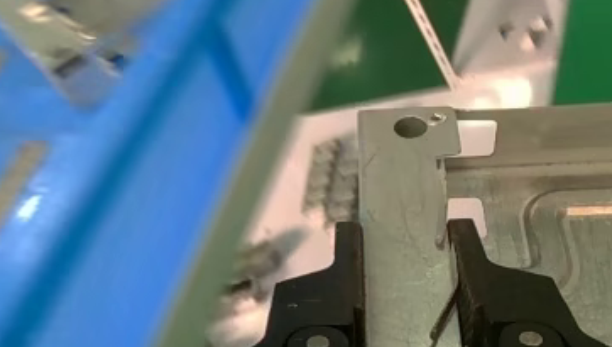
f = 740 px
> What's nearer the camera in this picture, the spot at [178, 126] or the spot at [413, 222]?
The spot at [413, 222] is closest.
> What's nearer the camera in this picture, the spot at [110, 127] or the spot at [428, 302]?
The spot at [428, 302] is closest.
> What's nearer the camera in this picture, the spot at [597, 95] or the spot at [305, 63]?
The spot at [305, 63] is closest.
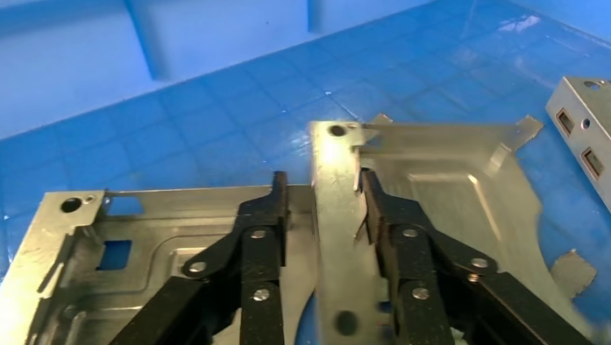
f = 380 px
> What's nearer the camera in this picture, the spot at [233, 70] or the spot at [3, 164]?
The spot at [3, 164] is closest.
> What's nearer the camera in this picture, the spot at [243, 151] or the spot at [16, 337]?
The spot at [16, 337] is closest.
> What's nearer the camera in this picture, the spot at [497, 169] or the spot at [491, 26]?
The spot at [497, 169] is closest.
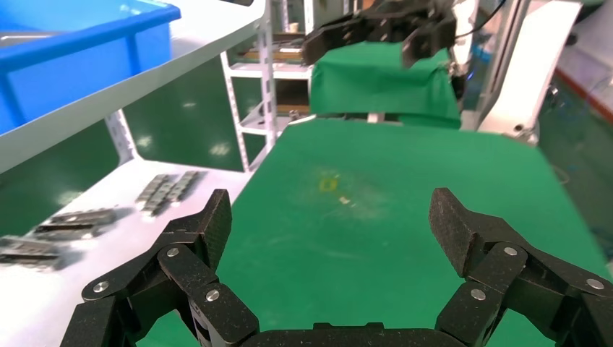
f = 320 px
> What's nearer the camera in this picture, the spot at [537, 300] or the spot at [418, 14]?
The spot at [537, 300] is closest.
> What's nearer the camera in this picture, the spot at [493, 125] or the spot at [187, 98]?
The spot at [493, 125] is closest.
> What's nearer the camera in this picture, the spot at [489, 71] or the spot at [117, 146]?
The spot at [117, 146] is closest.
